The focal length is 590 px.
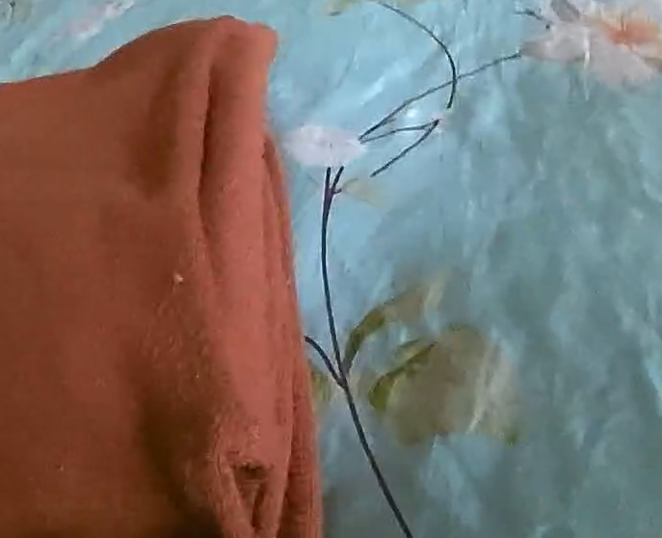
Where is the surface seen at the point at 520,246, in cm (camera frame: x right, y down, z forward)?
(5.6, -0.9, 17.0)

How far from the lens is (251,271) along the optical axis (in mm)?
143

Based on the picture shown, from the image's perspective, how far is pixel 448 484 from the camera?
12.2 cm

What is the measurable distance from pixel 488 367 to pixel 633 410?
0.038m

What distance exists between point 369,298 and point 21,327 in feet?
0.318

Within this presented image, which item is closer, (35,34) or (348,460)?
(348,460)

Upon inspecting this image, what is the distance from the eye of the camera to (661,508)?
96mm

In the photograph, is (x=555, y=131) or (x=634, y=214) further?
(x=555, y=131)

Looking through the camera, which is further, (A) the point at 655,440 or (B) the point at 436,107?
(B) the point at 436,107

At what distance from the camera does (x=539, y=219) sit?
0.580 ft

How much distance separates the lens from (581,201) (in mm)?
177

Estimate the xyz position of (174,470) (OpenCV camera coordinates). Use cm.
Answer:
(-3.0, 3.9, 10.9)

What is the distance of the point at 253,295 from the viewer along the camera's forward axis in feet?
0.455

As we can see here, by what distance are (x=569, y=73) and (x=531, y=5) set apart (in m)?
0.076

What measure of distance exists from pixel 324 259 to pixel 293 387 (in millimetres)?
61

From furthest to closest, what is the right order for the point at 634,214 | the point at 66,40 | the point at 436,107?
the point at 66,40 → the point at 436,107 → the point at 634,214

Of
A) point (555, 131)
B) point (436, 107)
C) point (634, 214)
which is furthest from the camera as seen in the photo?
point (436, 107)

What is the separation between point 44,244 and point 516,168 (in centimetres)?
15.4

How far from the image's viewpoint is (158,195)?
0.154 meters

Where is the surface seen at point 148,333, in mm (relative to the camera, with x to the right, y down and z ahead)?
(-40, 14, 127)

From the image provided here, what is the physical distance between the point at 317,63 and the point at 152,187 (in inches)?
6.33

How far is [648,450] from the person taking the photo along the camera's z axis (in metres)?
0.107

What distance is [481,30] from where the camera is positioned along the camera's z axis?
28.5 cm
